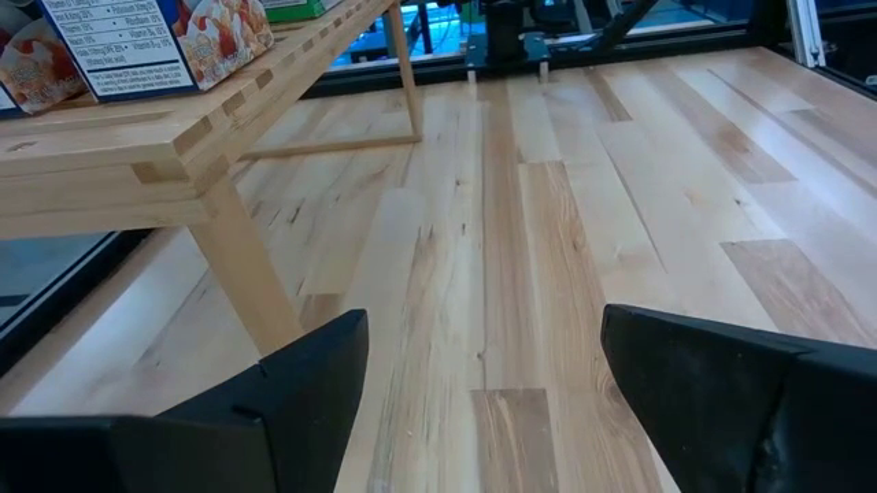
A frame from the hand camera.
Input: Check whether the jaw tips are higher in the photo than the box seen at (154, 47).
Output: no
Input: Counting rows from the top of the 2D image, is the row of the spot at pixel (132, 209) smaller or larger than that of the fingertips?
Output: smaller
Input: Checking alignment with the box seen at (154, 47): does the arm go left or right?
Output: left
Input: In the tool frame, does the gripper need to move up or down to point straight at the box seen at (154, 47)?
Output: up
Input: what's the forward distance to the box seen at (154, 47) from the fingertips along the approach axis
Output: ~67 millimetres
